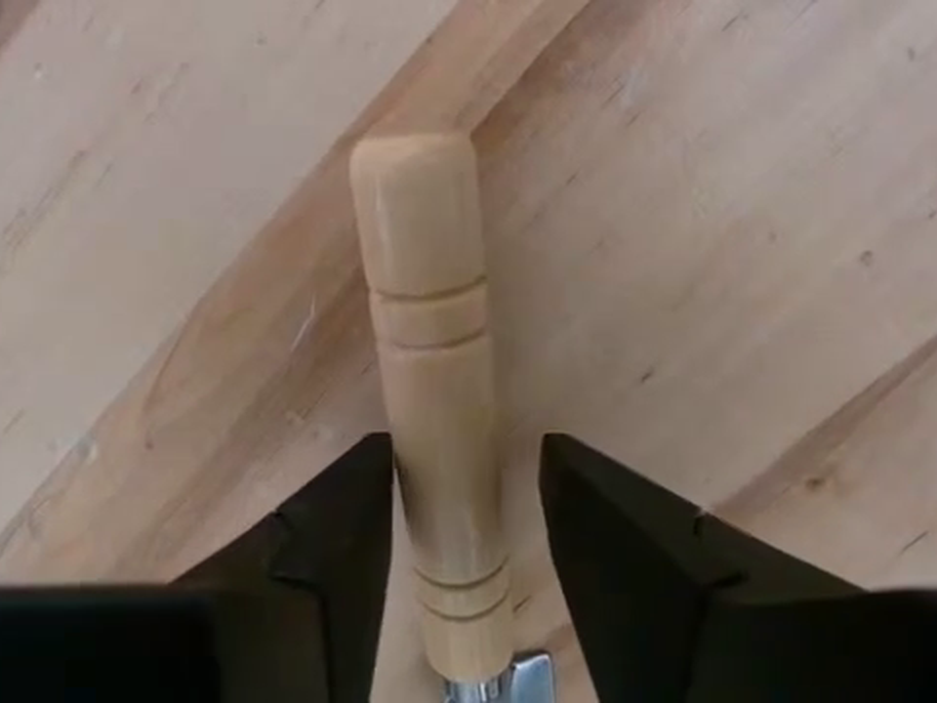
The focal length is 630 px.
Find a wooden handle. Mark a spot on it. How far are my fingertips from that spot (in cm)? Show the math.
Where the fingertips would meet: pixel (472, 467), depth ≈ 11.0 cm
Wooden handle: pixel (414, 172), depth ≈ 7.7 cm
Ahead = object depth - fingertip depth = 7.7 - 11.0 = -3.3 cm
Right of the fingertips ≈ -1.0 cm
Down from the fingertips ≈ -4.2 cm
Total distance = √(ahead² + right² + down²) = √((-3.3)² + (-1.0)² + (-4.2)²) = 5.4 cm
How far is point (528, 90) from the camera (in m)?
0.093
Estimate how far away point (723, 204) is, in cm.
9.9
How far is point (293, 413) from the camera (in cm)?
11.1
